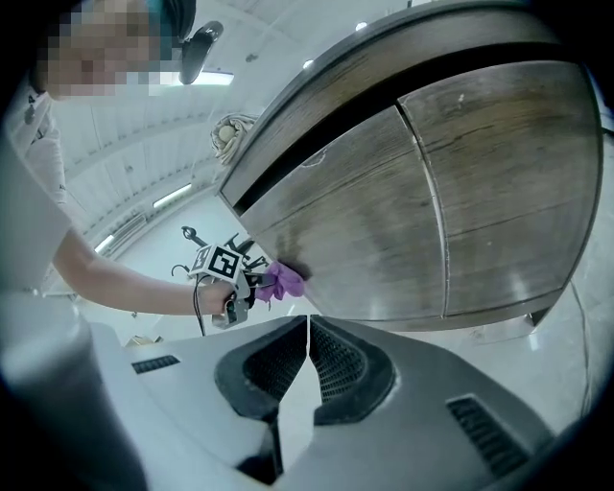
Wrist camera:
**Between the surface at (234, 299) and the brown cabinet doors at (384, 222), what's the distance in cm? Roughly is fine.**
The distance of the surface at (234, 299) from the brown cabinet doors at (384, 222) is about 30 cm.

**Between the surface at (365, 236) and the surface at (407, 319), what's the distance in cm? Roughly is fine.**
The distance of the surface at (365, 236) from the surface at (407, 319) is about 30 cm.

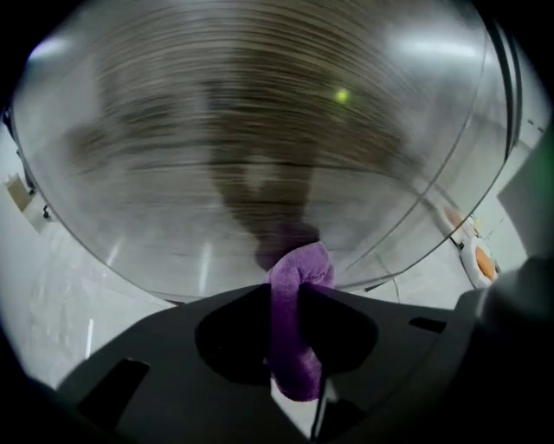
**Between the surface at (318, 262) and the surface at (386, 180), what's the distance in cm? Roughly is fine.**
The distance of the surface at (318, 262) from the surface at (386, 180) is about 9 cm.

**Between the surface at (289, 276) and the surface at (378, 140), what's the distance in cm? Roughly is fine.**
The distance of the surface at (289, 276) from the surface at (378, 140) is about 11 cm.

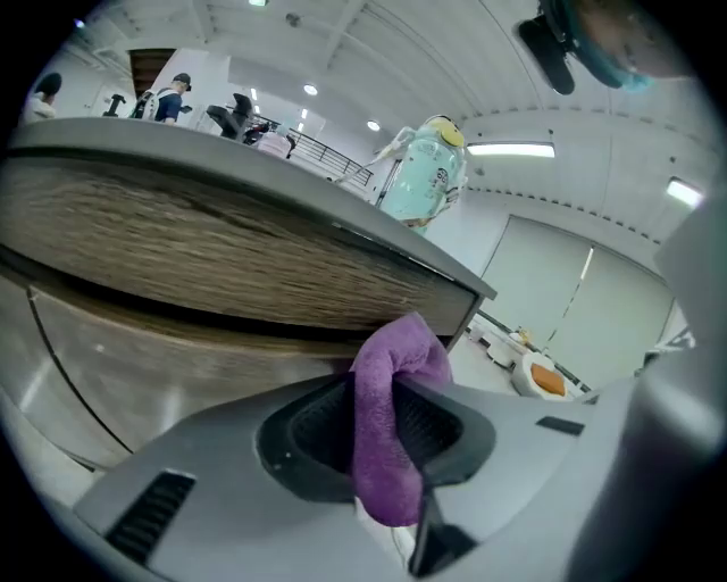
**Between the mint-green tumbler at (422, 172) and the surface at (391, 384), what's the distance in cm? Roughly is fine.**
The distance of the mint-green tumbler at (422, 172) from the surface at (391, 384) is about 23 cm.

**Between the purple cloth at (385, 391) and the surface at (493, 188), what's the distance in cm? Roughly is fine.**
The distance of the purple cloth at (385, 391) from the surface at (493, 188) is about 434 cm.

